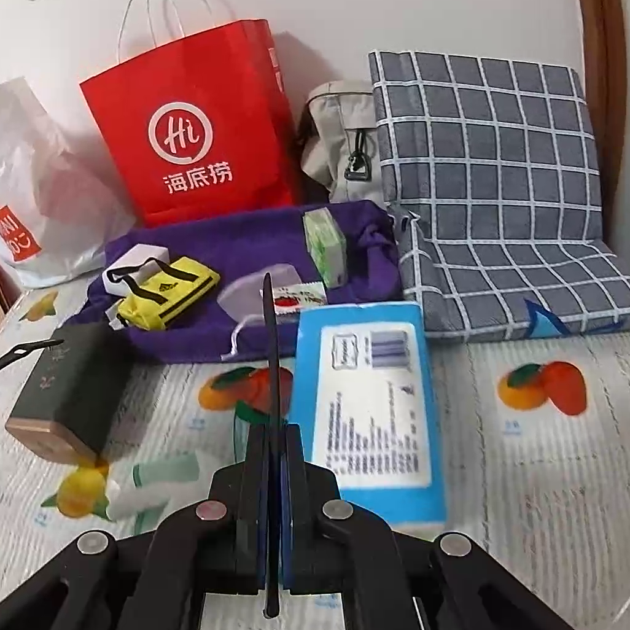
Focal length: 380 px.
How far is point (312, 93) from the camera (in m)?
0.382
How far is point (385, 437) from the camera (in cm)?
19.5
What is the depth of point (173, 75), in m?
0.349
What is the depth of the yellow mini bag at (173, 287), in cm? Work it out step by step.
True size ≈ 11.5 cm
Endpoints: (117, 306), (218, 274)
Apparent size = sqrt((218 - 117)^2 + (306 - 274)^2) = 106 px
Depth = focal length * true size / apparent size = 380 * 11.5 / 106 = 41.2 cm
